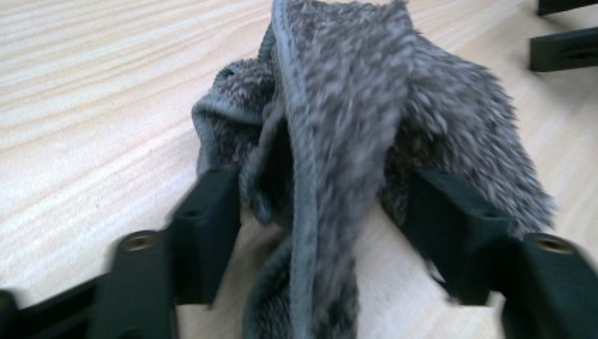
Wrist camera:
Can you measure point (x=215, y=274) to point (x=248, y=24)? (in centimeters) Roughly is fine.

approx 15 cm

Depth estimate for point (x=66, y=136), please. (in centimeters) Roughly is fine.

Approximately 12 cm.

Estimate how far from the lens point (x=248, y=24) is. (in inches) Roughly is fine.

It's about 7 in away.

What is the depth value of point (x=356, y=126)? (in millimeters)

Around 68 mm.

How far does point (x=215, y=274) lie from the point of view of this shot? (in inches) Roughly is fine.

I'd say 3 in.

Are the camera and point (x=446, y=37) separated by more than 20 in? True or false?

false

